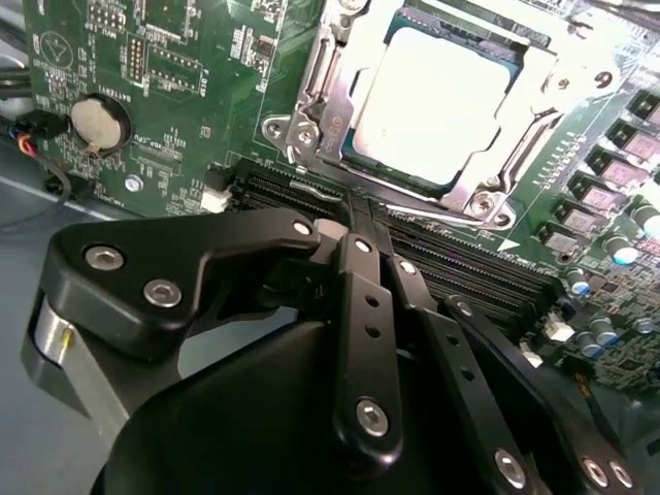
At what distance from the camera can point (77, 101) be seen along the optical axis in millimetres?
154

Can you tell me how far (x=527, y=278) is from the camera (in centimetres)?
17.0

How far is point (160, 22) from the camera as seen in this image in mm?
138

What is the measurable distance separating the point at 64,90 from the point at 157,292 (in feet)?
0.435

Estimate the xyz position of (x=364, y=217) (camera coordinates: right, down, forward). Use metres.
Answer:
(0.012, -0.010, 0.140)

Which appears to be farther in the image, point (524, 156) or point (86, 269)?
point (524, 156)

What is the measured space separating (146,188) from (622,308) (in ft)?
0.694

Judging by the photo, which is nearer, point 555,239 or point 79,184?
point 555,239

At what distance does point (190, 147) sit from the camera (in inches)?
6.41

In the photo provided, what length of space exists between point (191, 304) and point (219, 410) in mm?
20

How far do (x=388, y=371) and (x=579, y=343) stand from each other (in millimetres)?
152

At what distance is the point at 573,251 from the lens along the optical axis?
0.161 metres

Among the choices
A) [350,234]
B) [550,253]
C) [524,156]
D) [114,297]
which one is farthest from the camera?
[550,253]

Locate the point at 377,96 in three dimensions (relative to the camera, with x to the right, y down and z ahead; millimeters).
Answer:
(16, -49, 133)

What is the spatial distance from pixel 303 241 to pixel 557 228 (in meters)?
0.104

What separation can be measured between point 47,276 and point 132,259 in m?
0.013

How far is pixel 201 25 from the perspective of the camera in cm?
13.6

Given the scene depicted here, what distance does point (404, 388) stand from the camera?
8.2 cm

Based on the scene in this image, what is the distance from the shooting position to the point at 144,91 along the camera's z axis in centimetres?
15.2

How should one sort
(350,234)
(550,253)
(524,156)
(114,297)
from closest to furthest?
(114,297) < (350,234) < (524,156) < (550,253)

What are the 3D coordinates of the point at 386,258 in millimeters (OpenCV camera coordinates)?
(18, 4, 124)

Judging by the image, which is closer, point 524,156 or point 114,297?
point 114,297

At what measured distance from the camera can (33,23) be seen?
0.475 ft
